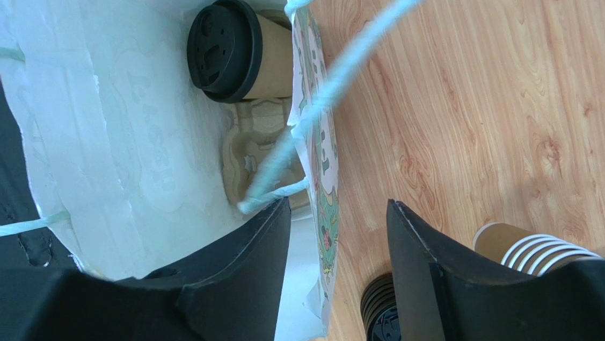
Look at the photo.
gripper tip distance to the pulp cup carrier near x=258, y=135 - 27.4 centimeters
the paper bag near x=104, y=135 horizontal side vs hand - left
remaining stroke from the fingertips to the paper bag near x=104, y=135 - 5.7 centimeters
